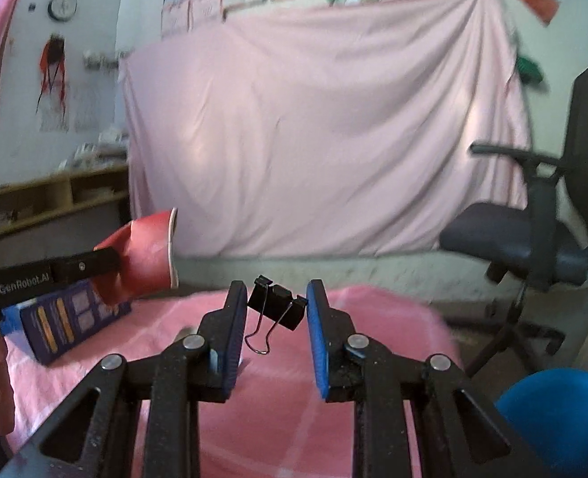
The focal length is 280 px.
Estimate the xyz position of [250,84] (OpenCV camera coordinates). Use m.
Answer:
(-0.183, -0.668, 1.041)

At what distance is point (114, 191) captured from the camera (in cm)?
111.2

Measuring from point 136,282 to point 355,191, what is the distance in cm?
99.1

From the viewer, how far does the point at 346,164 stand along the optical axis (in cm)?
105.1

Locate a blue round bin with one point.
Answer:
(565,419)

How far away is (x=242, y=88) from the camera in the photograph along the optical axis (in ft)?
3.458

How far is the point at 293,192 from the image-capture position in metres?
1.138

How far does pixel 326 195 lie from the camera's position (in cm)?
110.8

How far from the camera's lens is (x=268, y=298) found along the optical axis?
4.72 inches

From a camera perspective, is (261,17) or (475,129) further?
(261,17)

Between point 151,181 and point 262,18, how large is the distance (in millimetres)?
964

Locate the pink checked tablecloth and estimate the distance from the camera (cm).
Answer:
(279,450), 14.1 cm

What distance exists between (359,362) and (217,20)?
1485mm

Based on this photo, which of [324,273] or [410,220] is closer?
[410,220]

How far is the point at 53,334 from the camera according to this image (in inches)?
8.17

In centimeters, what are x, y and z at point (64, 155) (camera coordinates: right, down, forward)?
(-119.5, -41.8, 101.0)

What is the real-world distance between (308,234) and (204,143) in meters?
0.628

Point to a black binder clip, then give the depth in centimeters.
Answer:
(279, 305), 12.0 centimeters

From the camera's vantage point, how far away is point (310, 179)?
1.105 meters

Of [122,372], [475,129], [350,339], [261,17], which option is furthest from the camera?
[261,17]
